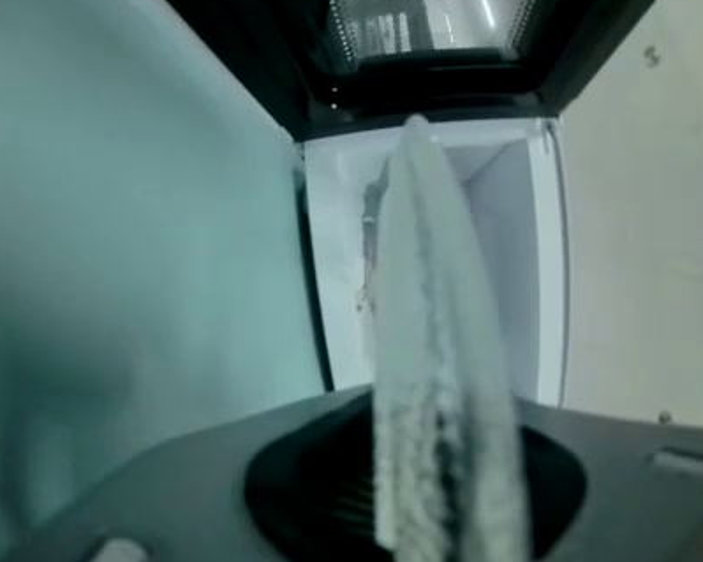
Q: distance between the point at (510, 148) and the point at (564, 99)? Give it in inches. around 2.7 inches
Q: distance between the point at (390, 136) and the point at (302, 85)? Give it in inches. around 3.2 inches
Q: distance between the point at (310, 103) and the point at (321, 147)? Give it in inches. around 1.8 inches
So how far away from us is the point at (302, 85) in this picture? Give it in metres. around 0.150 metres
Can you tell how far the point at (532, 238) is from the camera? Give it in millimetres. around 194 millimetres
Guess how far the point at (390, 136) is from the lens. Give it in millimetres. around 198 millimetres
